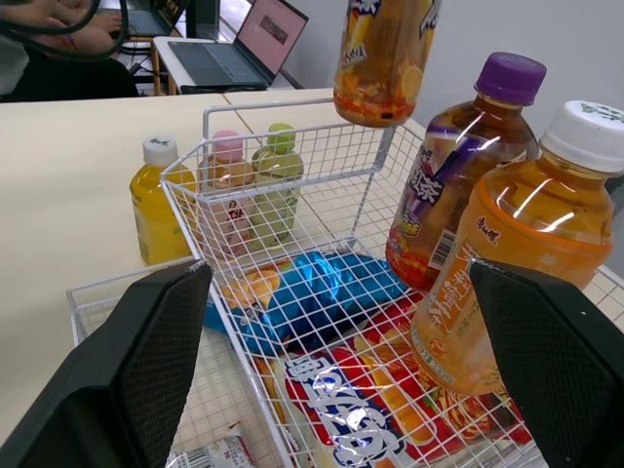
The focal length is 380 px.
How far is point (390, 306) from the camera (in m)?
0.388
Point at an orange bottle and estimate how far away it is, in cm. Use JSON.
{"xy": [536, 214], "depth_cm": 16.0}
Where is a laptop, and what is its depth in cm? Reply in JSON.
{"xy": [248, 62], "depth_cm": 131.1}
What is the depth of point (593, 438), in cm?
5.9
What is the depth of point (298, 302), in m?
0.350
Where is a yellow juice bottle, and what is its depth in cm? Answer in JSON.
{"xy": [161, 238], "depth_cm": 40.6}
